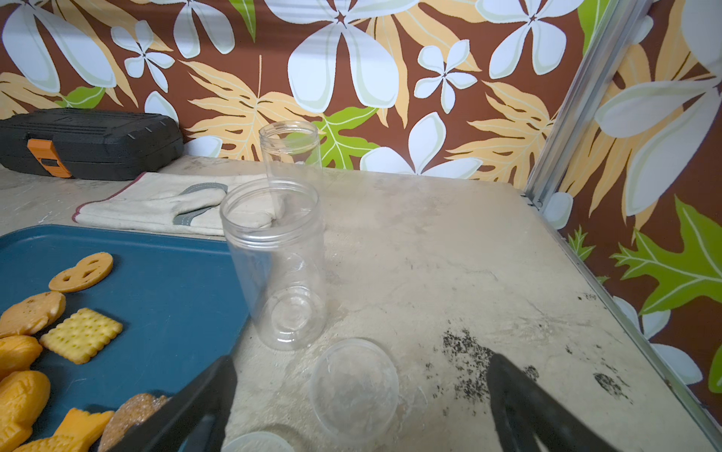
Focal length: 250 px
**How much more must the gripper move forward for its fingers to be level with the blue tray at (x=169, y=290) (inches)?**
About 5 inches

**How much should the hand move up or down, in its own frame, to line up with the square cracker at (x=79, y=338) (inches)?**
3 inches down

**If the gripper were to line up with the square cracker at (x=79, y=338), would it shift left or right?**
Left

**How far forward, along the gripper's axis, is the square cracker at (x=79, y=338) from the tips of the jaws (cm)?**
About 8 centimetres

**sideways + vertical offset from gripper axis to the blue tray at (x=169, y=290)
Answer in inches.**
7 inches left, then 3 inches down

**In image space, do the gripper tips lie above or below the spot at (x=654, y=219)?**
Below

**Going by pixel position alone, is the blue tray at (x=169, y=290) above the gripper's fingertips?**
Yes

